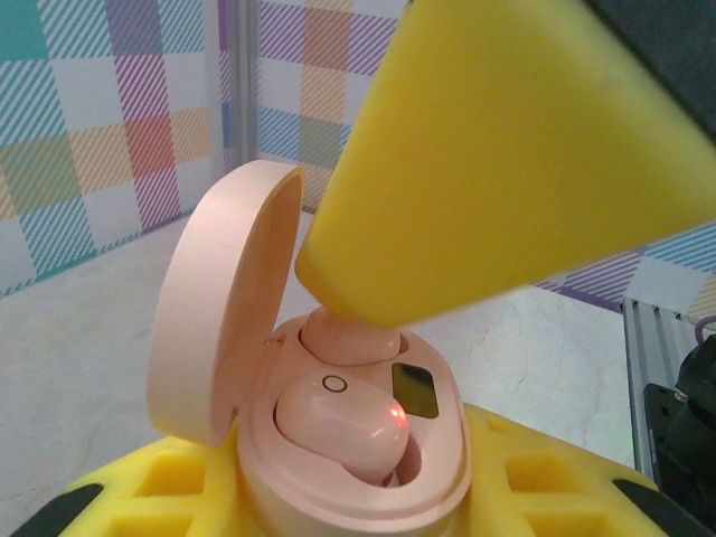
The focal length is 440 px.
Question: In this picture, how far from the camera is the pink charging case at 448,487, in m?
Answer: Approximately 0.060 m

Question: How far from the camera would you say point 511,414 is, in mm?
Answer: Approximately 459 mm

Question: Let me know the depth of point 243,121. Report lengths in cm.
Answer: Approximately 84.8 cm

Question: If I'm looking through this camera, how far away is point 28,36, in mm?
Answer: Approximately 504 mm

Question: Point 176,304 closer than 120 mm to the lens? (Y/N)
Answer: Y

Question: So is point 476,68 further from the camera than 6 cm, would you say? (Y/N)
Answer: N

